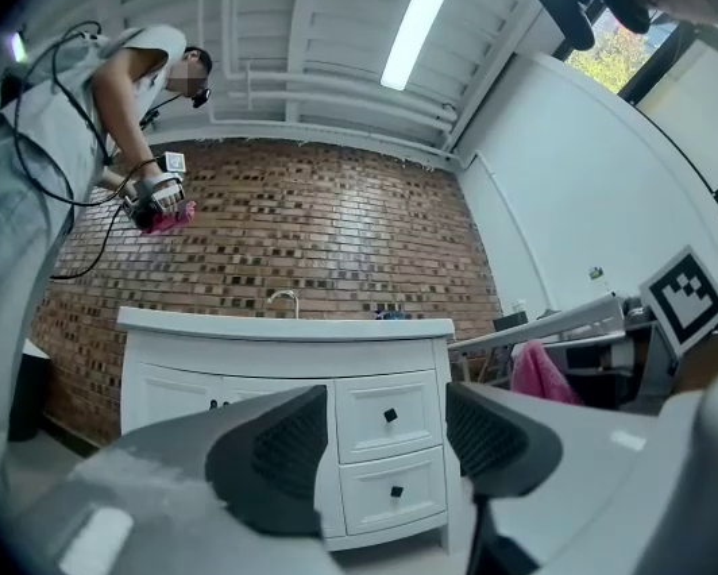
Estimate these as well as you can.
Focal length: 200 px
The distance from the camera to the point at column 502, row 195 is 123 cm.
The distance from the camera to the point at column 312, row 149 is 151 cm.
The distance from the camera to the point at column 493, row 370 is 97 cm.
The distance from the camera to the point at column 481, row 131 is 138 cm.
